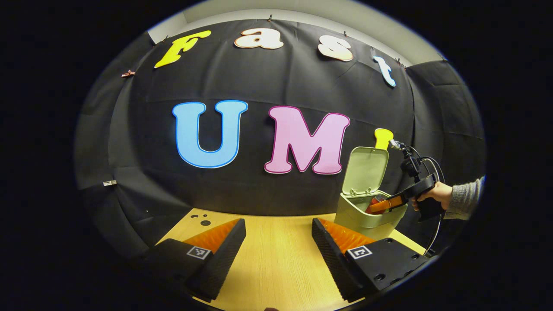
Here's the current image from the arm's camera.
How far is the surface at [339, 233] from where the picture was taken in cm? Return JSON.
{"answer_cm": 10.2}
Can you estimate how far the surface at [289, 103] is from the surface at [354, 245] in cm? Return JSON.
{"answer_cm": 55.1}
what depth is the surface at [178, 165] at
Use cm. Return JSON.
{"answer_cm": 53.9}
